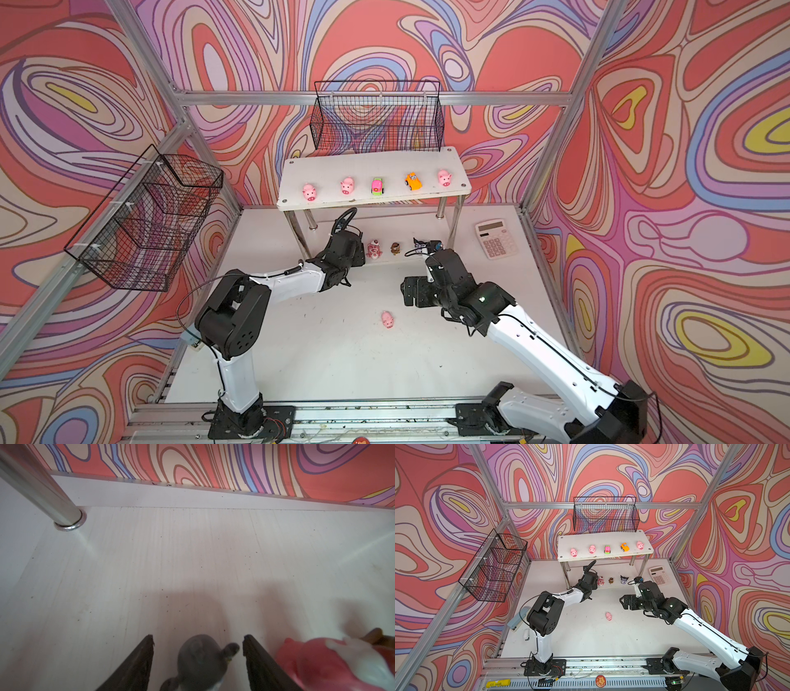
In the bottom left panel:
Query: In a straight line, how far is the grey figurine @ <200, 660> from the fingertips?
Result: 2.4 centimeters.
